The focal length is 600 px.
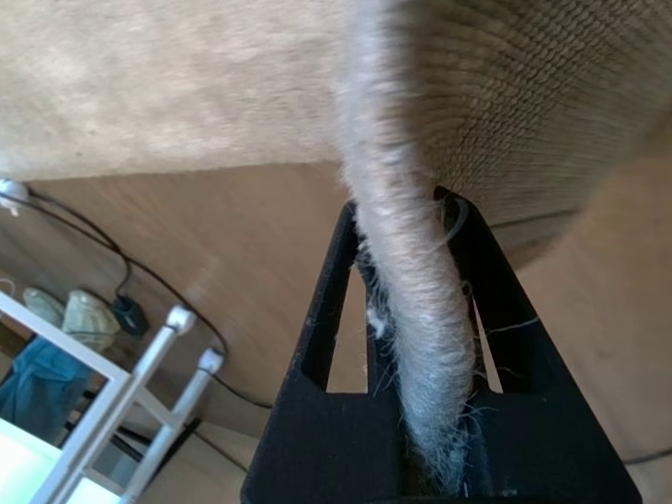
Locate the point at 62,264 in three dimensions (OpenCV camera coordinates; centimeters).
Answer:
(-56.1, 2.6, 124.5)

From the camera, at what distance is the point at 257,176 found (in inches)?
25.13

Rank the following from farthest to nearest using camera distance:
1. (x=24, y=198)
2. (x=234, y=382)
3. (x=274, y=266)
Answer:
(x=234, y=382), (x=24, y=198), (x=274, y=266)

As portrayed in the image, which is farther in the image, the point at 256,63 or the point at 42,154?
the point at 42,154

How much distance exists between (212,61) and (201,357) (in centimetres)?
85.0

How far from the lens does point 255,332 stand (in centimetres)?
104.3

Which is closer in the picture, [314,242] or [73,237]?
[314,242]

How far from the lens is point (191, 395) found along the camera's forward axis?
1.192 m

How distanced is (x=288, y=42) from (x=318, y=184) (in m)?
0.175

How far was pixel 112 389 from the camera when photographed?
1001mm

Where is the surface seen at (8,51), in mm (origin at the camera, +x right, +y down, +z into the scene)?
(-351, -215, 646)

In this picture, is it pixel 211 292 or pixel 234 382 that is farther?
pixel 234 382

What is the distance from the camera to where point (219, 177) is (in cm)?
67.9

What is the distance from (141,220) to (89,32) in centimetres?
36.5

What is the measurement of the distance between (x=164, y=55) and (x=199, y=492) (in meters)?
2.012

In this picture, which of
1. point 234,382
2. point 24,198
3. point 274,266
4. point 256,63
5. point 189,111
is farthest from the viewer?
point 234,382

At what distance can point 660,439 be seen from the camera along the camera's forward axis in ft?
2.283

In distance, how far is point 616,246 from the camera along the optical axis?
470 mm

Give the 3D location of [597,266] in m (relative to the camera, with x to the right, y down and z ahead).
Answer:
(0.222, 0.012, 0.499)

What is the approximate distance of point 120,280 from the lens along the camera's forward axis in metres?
1.139

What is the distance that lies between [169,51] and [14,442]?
32.89 inches

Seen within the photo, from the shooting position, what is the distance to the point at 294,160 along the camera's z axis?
570mm

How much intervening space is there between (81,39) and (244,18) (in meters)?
0.209
